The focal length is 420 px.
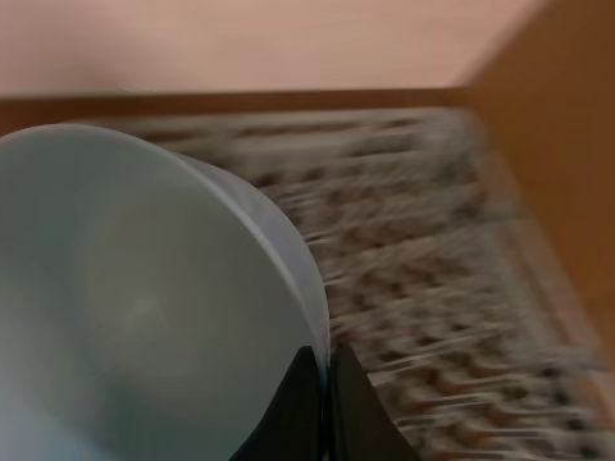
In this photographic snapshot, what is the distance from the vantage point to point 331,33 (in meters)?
0.50

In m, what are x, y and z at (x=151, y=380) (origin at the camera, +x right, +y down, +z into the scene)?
(-0.054, 0.053, 0.147)

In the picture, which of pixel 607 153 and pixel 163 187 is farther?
pixel 607 153

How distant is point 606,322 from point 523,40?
430 mm

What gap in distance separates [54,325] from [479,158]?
51.8cm

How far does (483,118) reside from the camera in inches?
27.41

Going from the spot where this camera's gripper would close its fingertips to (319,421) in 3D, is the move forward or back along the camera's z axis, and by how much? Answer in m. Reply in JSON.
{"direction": "back", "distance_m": 0.028}

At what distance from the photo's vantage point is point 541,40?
0.59 meters

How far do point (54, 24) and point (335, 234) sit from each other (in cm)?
34.2

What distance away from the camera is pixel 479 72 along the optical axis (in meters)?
0.69

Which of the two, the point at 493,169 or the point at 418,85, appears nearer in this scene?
the point at 493,169

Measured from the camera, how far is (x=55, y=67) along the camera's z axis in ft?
1.36

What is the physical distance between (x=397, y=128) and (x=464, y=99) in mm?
282

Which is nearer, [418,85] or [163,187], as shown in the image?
[163,187]

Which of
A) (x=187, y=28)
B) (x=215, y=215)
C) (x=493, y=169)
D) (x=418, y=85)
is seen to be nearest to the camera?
(x=215, y=215)

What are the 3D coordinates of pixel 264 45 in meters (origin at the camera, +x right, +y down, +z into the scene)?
(-0.049, -0.215, 0.481)

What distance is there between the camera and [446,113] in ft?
1.75

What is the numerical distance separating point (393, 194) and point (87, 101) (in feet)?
1.24

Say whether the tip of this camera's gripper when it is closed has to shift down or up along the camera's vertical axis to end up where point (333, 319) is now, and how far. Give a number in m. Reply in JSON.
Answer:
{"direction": "down", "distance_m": 0.062}

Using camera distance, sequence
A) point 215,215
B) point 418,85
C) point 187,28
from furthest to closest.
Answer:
point 418,85 > point 187,28 > point 215,215

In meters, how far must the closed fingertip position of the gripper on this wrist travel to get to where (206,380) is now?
0.06

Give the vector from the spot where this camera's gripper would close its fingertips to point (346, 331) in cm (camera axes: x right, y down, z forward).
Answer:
(4.1, 7.5, 35.6)

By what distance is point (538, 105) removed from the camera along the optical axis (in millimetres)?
609

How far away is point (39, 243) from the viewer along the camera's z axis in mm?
132

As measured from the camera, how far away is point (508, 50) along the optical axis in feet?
2.09

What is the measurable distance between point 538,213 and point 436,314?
0.929 feet

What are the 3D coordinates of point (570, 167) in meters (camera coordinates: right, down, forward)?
(0.378, -0.091, 0.584)
